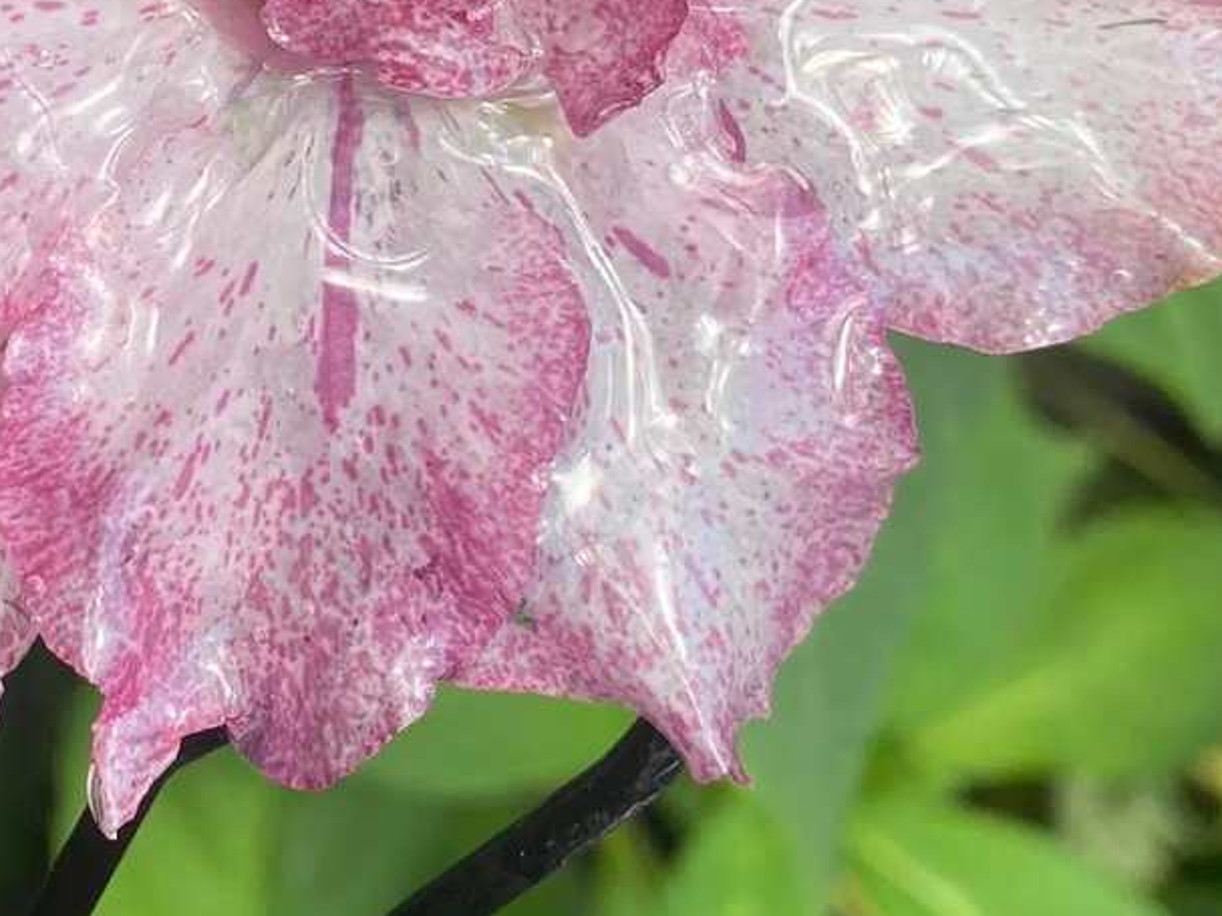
Question: From the camera, how far is the pink speckled petal located at (284, 427)? A rough figure will do.
Answer: Roughly 6 inches

Question: What's the pink speckled petal located at (284, 427)'s width? A rough figure will do.
Answer: Roughly 1 inch

